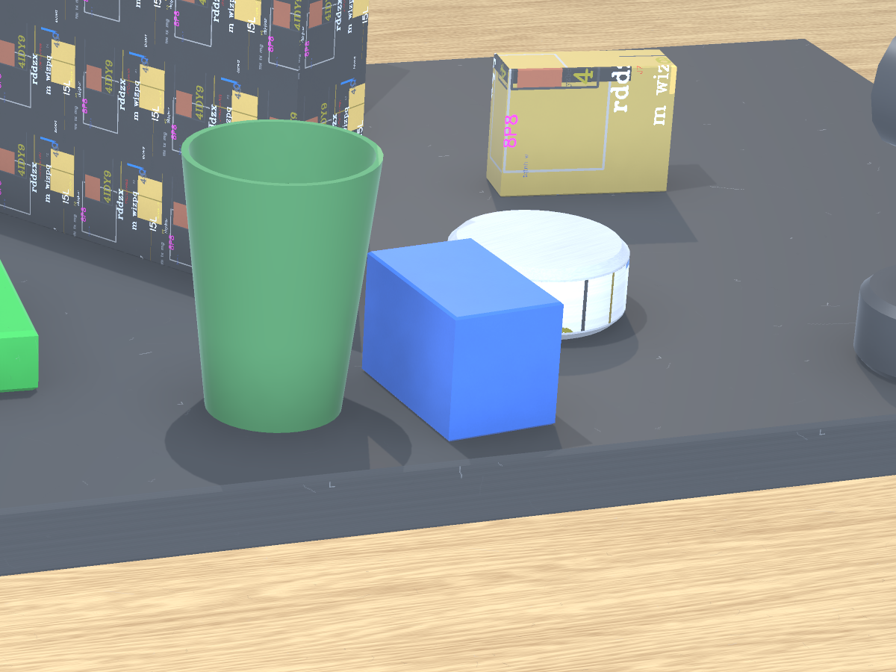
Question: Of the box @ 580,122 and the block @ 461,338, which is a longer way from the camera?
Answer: The box is farther.

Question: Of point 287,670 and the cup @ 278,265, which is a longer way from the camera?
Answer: Point 287,670 is farther.

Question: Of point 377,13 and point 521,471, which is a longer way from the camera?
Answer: Point 377,13 is farther.

